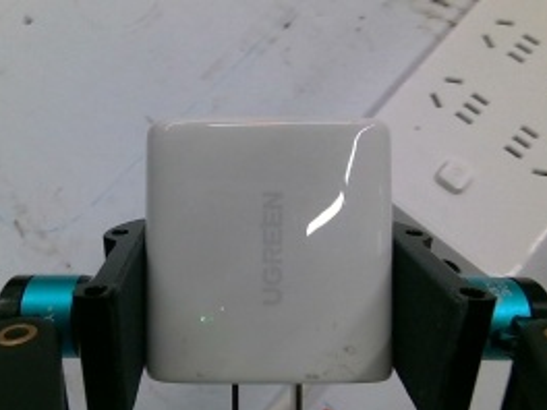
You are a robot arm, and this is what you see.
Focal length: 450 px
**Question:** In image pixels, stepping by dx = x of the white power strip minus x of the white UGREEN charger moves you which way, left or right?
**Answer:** right

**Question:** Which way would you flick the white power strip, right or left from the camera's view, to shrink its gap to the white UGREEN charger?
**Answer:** left

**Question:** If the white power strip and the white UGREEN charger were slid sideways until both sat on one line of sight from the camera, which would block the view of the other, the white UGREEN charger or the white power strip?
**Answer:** the white UGREEN charger

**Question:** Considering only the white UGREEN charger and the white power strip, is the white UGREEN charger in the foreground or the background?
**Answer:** the foreground

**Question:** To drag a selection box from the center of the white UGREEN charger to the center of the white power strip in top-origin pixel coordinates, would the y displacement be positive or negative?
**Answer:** negative

